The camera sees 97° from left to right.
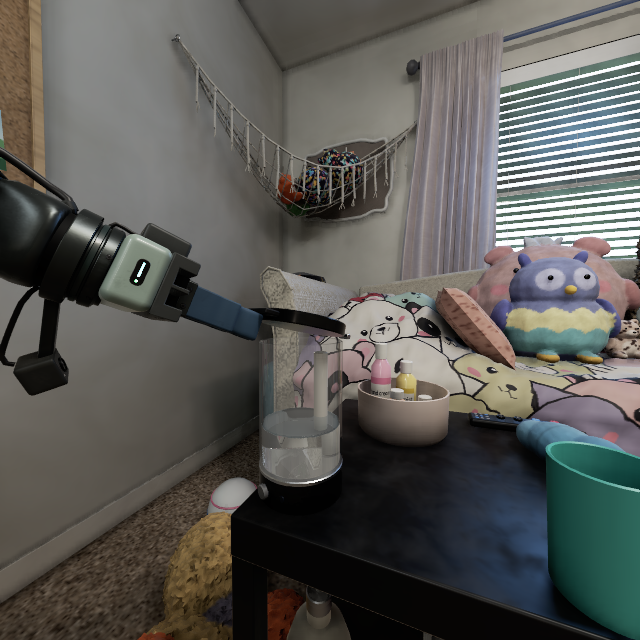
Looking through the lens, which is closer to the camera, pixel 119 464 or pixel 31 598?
pixel 31 598

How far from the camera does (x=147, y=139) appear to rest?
3.468 ft

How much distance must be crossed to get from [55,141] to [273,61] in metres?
1.691

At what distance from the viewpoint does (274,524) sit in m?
0.282

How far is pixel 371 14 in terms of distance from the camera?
1.603m

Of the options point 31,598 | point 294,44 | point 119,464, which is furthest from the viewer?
point 294,44

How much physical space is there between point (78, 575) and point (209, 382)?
0.728 m

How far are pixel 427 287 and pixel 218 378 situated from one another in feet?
3.897

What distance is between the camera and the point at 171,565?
0.641m

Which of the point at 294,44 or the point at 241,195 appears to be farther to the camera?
the point at 294,44

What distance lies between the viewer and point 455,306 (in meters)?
0.717

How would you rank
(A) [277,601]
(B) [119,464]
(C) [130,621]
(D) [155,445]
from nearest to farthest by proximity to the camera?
(A) [277,601], (C) [130,621], (B) [119,464], (D) [155,445]

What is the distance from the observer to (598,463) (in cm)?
23.7

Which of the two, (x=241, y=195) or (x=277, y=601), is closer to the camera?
(x=277, y=601)

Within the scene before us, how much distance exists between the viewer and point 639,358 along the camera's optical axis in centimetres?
79.3

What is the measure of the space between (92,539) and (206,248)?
1150mm

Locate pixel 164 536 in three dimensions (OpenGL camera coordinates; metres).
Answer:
(-0.508, -0.707, -0.913)

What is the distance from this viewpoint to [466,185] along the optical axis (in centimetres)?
152.8

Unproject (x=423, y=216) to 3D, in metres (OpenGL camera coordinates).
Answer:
(0.582, 0.582, -1.572)

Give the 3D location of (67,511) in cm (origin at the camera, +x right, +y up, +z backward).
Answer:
(-75.7, -57.4, -83.7)

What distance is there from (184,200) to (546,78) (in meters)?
1.925

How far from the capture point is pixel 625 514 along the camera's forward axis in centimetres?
18.1

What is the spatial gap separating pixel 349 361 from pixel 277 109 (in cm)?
199.1
